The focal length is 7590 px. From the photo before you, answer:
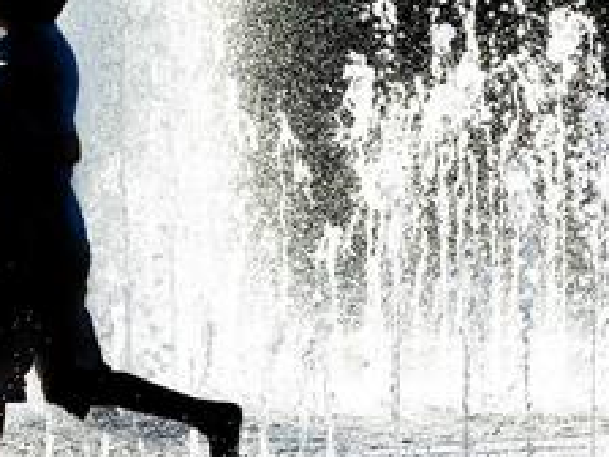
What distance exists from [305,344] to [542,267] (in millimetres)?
5267

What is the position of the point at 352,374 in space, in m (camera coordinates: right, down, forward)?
(0.15, 0.46, 24.27)

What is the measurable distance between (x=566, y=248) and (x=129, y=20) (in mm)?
5779

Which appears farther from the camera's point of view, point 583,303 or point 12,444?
point 583,303

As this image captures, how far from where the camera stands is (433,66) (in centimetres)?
3324

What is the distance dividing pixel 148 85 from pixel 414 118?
26.8 ft

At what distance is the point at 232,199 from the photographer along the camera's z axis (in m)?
29.1

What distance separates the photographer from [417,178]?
109ft

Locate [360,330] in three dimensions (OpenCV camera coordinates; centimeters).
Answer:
(20, 36, 2668)

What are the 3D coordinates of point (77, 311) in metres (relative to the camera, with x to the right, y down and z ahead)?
(-0.53, 0.19, 17.84)

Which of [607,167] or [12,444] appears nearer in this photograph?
[12,444]

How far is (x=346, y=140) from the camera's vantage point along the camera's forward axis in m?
32.5

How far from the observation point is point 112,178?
82.6ft

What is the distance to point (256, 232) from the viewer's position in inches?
1224

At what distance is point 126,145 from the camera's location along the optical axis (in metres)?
25.5

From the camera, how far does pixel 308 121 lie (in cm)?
3269

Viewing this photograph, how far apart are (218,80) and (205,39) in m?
2.35

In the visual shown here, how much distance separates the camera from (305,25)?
111ft

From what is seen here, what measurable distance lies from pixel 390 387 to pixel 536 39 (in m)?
10.2

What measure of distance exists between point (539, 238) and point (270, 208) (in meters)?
1.33
